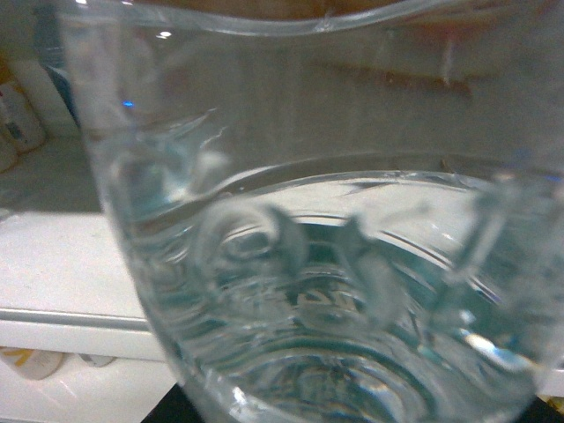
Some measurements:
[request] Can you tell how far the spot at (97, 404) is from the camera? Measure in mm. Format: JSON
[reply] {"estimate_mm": 542}
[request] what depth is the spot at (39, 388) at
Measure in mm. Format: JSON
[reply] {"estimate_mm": 570}
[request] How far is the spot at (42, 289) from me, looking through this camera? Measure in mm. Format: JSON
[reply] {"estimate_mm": 324}
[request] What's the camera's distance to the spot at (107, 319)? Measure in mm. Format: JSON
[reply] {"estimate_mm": 293}
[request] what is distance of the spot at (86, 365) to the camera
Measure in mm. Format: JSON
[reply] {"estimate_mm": 588}
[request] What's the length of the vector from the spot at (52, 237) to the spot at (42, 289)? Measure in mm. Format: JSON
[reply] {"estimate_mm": 81}
